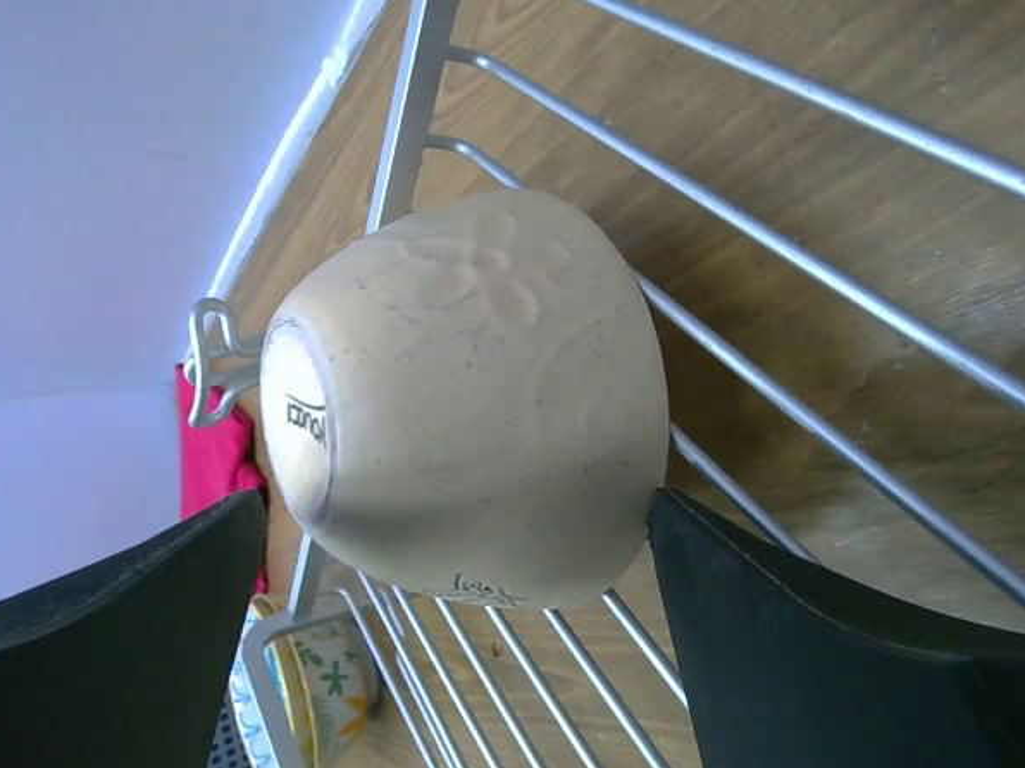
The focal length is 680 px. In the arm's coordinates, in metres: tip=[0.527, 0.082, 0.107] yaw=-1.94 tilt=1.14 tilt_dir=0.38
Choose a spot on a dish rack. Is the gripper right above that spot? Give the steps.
Dish rack: at (429, 47)
Spot straight below the gripper: (454, 506)
Gap right in the picture ≈ -0.034 m
Gap up in the picture ≈ 0.109 m
Picture right, in the arm's axes = (cos(yaw), sin(yaw)) = (cos(-1.94), sin(-1.94)) = (-0.361, -0.933)
Picture up, in the arm's axes = (-sin(yaw), cos(yaw)) = (0.933, -0.361)
Move = gap right × picture right + gap up × picture up = -0.034 × (-0.361, -0.933) + 0.109 × (0.933, -0.361) = (0.114, -0.008) m
Goal = tip + move = (0.527, 0.082) + (0.114, -0.008) = (0.641, 0.074) m
Length of the move = √(0.114² + (-0.008)²) = 0.114 m
Lined up (within 0.02 m)? 0.114 ≥ 0.02, so no
